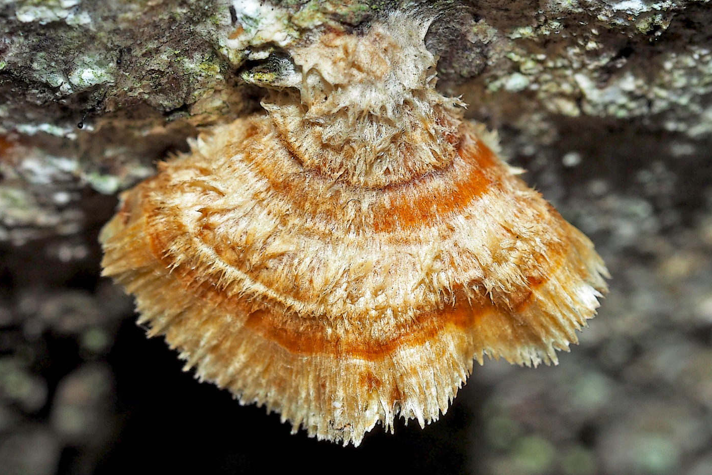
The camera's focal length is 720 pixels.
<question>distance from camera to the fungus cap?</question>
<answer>~4.2cm</answer>
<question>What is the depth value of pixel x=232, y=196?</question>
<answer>~4.3cm</answer>
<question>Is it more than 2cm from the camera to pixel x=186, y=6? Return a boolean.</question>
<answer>true</answer>
